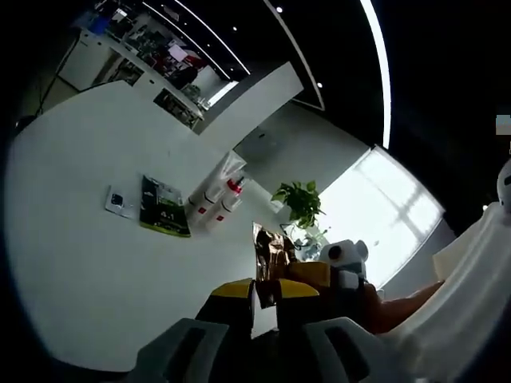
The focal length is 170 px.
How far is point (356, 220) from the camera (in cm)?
216.0
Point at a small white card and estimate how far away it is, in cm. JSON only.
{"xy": [118, 201], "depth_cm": 21.1}
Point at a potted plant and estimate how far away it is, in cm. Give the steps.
Position in the image: (301, 203)
Edge pixels: (291, 183), (303, 228)
Size in pixels = √((303 − 291)² + (228 − 183)²) = 47 px
Physical size ≈ 33.9 cm
Depth = focal length × physical size ÷ size in pixels = 170 × 33.9 ÷ 47 = 122.6 cm
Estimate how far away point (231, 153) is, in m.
0.342
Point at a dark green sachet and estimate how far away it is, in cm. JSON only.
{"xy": [164, 207], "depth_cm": 31.3}
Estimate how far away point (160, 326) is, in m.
0.140
